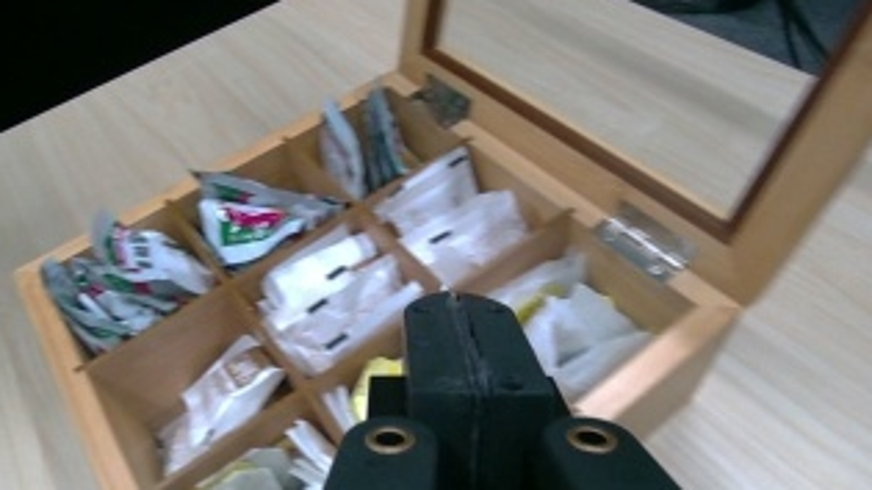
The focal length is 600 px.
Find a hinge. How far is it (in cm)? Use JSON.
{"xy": [660, 253], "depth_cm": 24.8}
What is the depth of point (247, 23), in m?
0.55
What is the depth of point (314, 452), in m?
0.22
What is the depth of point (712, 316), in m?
0.23
